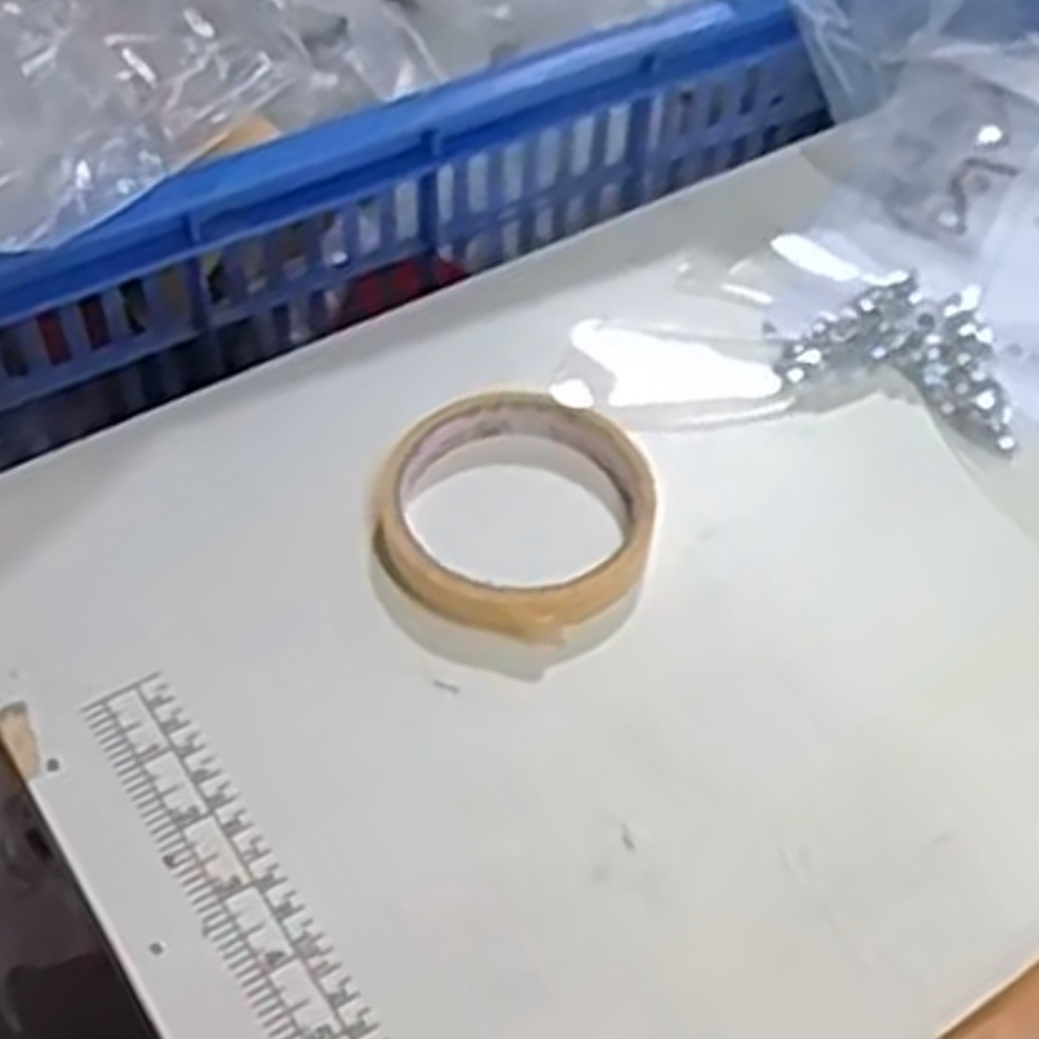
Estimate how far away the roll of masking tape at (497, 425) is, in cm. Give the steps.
Edges: (368, 507), (659, 507)
Actual size ≈ 9.5 cm
Size in pixels = 659 − 368 = 291 px
Focal length ≈ 1650 px
Distance from the camera = focal length × actual size ÷ size in pixels = 1650 × 9.5 ÷ 291 = 53.9 cm
